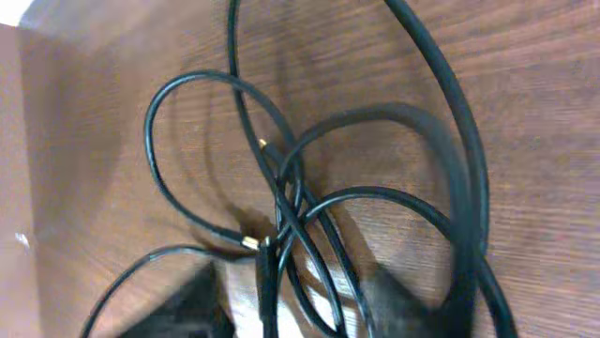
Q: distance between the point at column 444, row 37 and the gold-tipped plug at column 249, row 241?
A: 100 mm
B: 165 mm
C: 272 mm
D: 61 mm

B

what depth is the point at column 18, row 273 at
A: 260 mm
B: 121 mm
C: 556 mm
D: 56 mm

C

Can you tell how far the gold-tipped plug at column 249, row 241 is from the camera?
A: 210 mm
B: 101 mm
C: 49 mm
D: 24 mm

A

